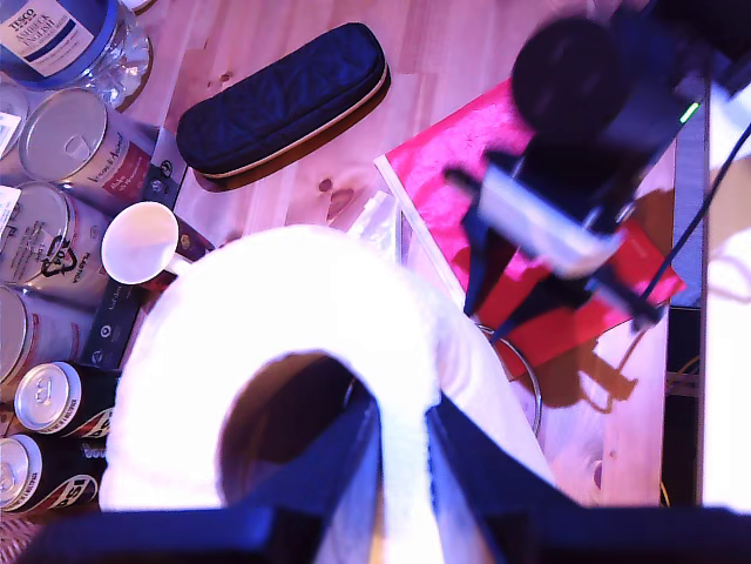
[INFO] the dark pencil case width estimate (meters): 0.09
[INFO] the dark pencil case long side (meters): 0.23
[INFO] d(the white cup at pixel x=142, y=241, the dark pencil case at pixel x=281, y=107) (meters): 0.19
